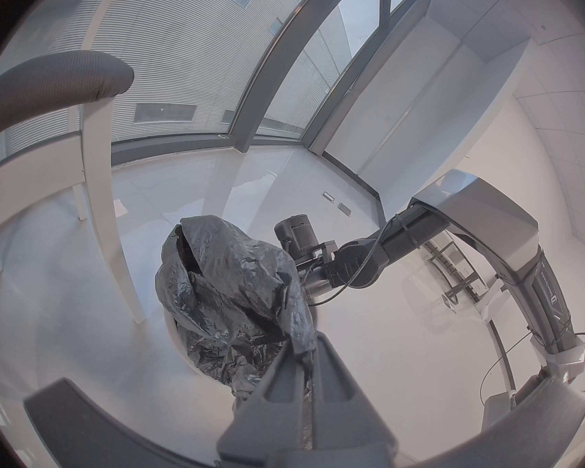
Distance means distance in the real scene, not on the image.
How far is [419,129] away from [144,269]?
2965mm

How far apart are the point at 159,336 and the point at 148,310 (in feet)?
0.213

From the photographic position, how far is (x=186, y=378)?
10.31 inches

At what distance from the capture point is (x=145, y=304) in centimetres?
32.0

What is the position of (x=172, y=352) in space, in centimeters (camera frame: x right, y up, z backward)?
(-25.9, -24.5, -28.4)

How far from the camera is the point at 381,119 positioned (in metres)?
1.991

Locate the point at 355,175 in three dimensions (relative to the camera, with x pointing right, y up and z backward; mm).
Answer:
(921, 868, -2436)

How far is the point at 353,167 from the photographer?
240.9cm

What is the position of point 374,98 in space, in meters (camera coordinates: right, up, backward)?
(1.078, 1.839, -1.886)

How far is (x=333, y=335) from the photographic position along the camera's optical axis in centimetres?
51.9

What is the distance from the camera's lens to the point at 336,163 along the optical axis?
245.2cm

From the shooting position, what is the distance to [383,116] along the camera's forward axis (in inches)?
77.10

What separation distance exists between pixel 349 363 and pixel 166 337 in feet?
1.745

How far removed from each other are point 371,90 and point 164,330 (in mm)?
2949

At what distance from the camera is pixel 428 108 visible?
1667 mm

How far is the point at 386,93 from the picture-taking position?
1798 millimetres
